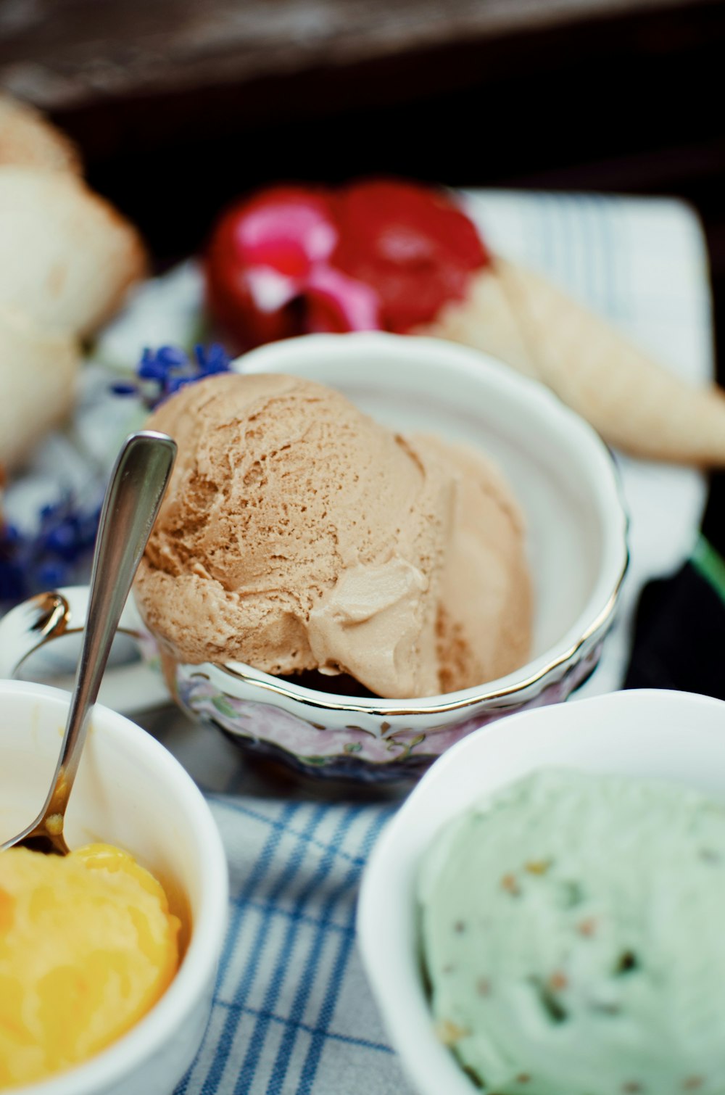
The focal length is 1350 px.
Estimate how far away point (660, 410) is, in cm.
37.7
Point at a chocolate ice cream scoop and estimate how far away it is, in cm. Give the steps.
Position in the image: (320, 544)
Endpoints: (149, 423), (527, 639)
Apparent size = sqrt((527 - 149)**2 + (639 - 423)**2) = 435 px
Real size ~ 8.6 cm
Distance = focal length * real size / apparent size = 1350 * 8.6 / 435 = 26.7 cm
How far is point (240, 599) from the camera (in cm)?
26.2
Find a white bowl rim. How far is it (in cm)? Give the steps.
Position in the image: (544, 406)
Endpoints: (418, 337), (507, 695)
Apparent size = sqrt((507 - 418)**2 + (695 - 337)**2) = 369 px
Real size ~ 8.0 cm
Distance = focal length * real size / apparent size = 1350 * 8.0 / 369 = 29.3 cm
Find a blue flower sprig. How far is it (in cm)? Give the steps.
Position in the image: (172, 371)
Endpoints: (114, 391), (225, 352)
Apparent size = sqrt((225 - 114)**2 + (391 - 352)**2) = 118 px
Real size ~ 2.8 cm
Distance = focal length * real size / apparent size = 1350 * 2.8 / 118 = 32.0 cm
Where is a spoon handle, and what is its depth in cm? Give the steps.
Position in the image: (113, 575)
Endpoints: (60, 811), (149, 431)
Apparent size = sqrt((149 - 60)**2 + (811 - 431)**2) = 390 px
Real size ~ 7.2 cm
Distance = focal length * real size / apparent size = 1350 * 7.2 / 390 = 24.9 cm
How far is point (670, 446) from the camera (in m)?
0.375
